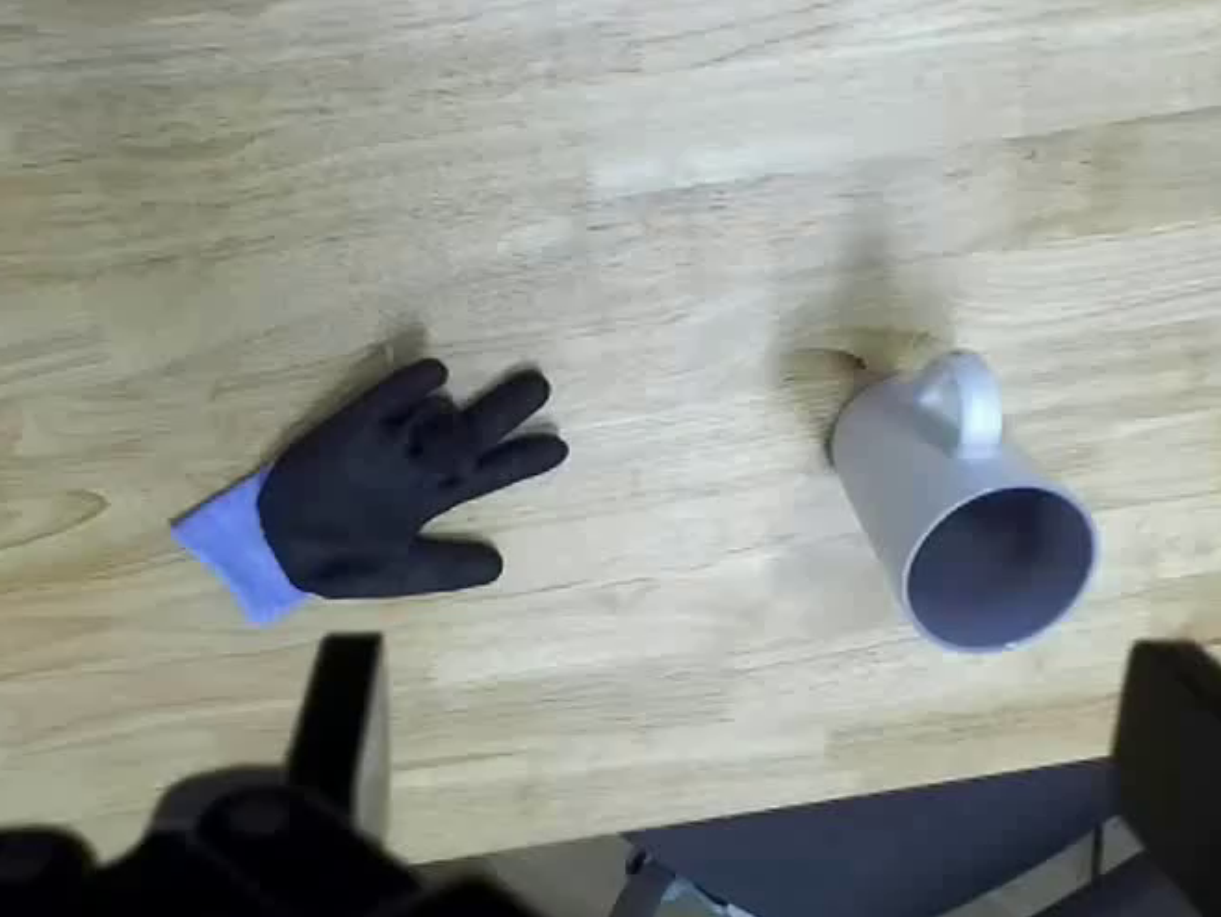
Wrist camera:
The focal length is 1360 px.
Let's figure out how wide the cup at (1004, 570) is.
I'd estimate 7.3 centimetres.
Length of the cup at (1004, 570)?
Roughly 12.8 centimetres.
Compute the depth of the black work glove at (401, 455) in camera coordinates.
Roughly 63.8 centimetres from the viewpoint.
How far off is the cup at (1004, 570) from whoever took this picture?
Its depth is about 61.7 centimetres.
